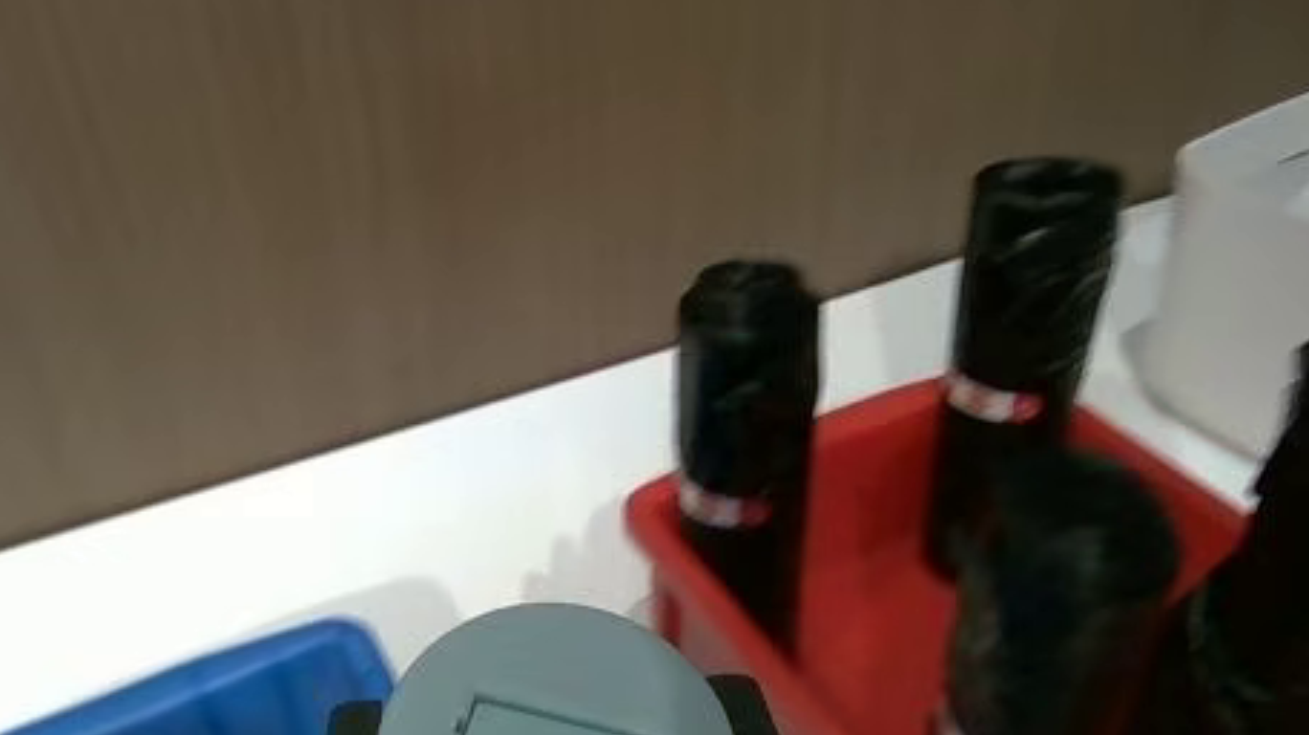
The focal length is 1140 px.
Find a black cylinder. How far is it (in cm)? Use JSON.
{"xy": [1043, 213], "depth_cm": 34.4}
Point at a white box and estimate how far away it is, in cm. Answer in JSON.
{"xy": [1290, 251], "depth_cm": 43.4}
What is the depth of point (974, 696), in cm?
25.5
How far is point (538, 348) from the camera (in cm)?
55.8
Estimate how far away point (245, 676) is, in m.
0.332
